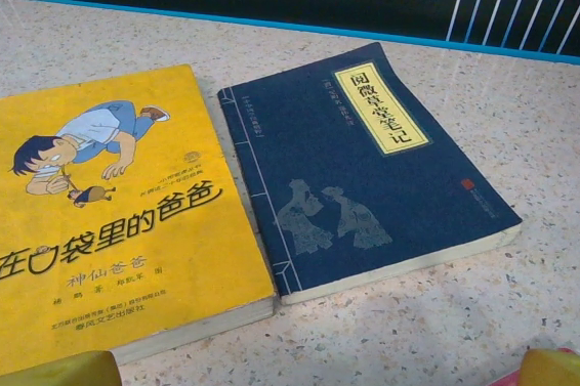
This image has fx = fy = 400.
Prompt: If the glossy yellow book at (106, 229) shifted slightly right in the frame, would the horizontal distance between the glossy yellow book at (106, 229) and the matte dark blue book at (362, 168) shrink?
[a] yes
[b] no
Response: a

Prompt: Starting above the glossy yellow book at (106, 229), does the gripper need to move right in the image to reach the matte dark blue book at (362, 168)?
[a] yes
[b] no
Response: a

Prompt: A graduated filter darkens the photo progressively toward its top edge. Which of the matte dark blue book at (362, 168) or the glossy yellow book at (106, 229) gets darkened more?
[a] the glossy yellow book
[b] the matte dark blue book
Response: b

